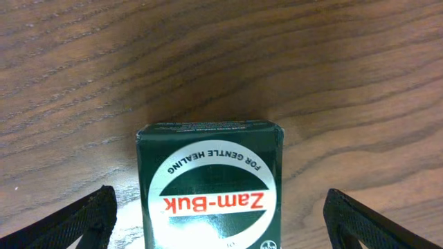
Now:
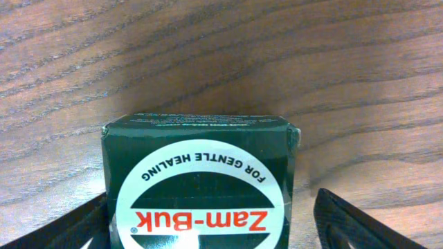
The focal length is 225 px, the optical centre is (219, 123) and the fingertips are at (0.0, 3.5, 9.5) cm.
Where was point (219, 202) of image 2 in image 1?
[227, 187]
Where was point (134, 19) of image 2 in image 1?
[152, 49]
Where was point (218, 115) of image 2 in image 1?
[221, 121]
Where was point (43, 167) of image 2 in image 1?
[78, 171]
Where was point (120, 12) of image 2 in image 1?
[140, 44]
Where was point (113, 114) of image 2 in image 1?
[136, 125]
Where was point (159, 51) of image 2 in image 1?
[172, 73]
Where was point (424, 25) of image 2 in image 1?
[373, 46]
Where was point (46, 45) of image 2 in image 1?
[81, 72]
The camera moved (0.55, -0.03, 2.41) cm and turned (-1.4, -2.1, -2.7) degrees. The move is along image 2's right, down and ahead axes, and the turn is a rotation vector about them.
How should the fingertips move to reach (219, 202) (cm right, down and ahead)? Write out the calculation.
Same point in image 1: (227, 187)
Lens distortion: small
Without the rotation = (227, 187) rotated by (1.4, 2.1, 2.7) degrees = (232, 182)
Shift in y = 182 - 202 = -20 px
Pixels from centre = 182 - 123 = 59 px
Depth = (focal length * move down - pixels from centre * move ahead) / shift = (225 * (-0.03) - 59 * 2.41) / (-20) = (-6.75 - 142.19) / (-20) = -148.94 / (-20) = 7.4 cm
Right of the camera = (x - centre x) * depth / focal length = (219 - 219) * 7.4 / 225 = 0.0 cm
Down from the camera = (y - centre y) * depth / focal length = (202 - 123) * 7.4 / 225 = 2.6 cm
Offset = (right, down, depth) - fingertips = (0.0, 2.6, 7.4) - (0.0, 3.5, 9.5) = (0.0, -0.9, -2.1) cm
Would closing now pinch that exact spot? maybe
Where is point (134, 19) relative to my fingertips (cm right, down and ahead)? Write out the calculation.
Same point in image 1: (152, 49)
Lens distortion: small
Without the rotation = (152, 49) rotated by (1.4, 2.1, 2.7) degrees = (164, 41)
Shift in x = 164 - 134 = 30 px
Pixels from centre = 164 - 219 = -55 px
Depth = (focal length * move right - pixels from centre * move ahead) / shift = (225 * 0.55 - (-55) * 2.41) / 30 = (123.75 - (-132.55)) / 30 = 256.3 / 30 = 8.5 cm
Right of the camera = (x - centre x) * depth / focal length = (134 - 219) * 8.5 / 225 = -3.2 cm
Down from the camera = (y - centre y) * depth / focal length = (19 - 123) * 8.5 / 225 = -3.9 cm
Offset = (right, down, depth) - fingertips = (-3.2, -3.9, 8.5) - (0.0, 3.5, 9.5) = (-3.2, -7.4, -1.0) cm
Would closing now pinch that exact spot? no
